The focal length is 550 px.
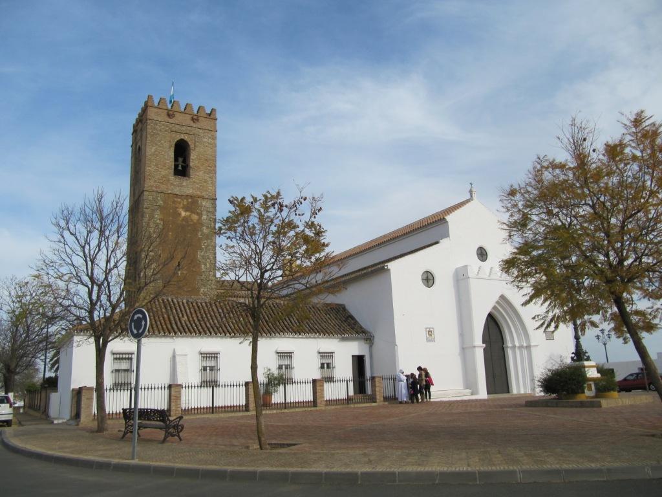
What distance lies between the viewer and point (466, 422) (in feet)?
49.2

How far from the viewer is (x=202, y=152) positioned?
35.4m

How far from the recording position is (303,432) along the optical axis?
46.4 feet

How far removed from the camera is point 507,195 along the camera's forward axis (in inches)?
494

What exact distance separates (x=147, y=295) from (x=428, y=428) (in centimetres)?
997

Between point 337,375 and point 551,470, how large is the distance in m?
19.8

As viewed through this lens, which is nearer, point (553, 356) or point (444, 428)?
point (444, 428)

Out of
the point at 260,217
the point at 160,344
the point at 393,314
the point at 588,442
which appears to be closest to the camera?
the point at 588,442

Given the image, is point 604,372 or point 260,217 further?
point 604,372

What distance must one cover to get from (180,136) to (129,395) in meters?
18.9

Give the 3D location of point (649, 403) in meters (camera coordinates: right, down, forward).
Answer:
(11.36, 5.52, 19.69)

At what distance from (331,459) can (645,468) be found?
15.6 ft

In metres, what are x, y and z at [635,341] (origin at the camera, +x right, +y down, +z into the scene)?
(6.35, 1.94, 11.52)

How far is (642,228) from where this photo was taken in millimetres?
11172

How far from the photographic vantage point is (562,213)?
39.2 ft

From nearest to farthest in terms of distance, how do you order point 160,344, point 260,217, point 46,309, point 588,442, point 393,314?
point 588,442 → point 260,217 → point 46,309 → point 160,344 → point 393,314

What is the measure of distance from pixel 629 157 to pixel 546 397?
16561mm

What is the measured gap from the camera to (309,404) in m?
24.4

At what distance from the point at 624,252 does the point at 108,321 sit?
13.6 m

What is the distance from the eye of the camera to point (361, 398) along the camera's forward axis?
2519 centimetres

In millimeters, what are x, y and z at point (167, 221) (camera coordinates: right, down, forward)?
(-9697, -1587, 32656)

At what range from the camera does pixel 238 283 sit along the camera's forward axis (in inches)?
519

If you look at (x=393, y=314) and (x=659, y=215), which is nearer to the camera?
(x=659, y=215)
